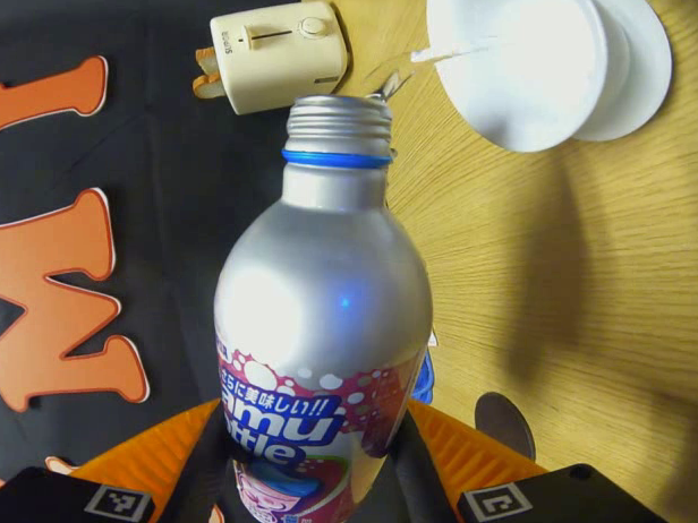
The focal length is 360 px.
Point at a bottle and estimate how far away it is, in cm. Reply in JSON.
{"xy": [324, 300], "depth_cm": 8.0}
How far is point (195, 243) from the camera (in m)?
0.533
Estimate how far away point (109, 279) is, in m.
0.496
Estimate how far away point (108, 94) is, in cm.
45.5
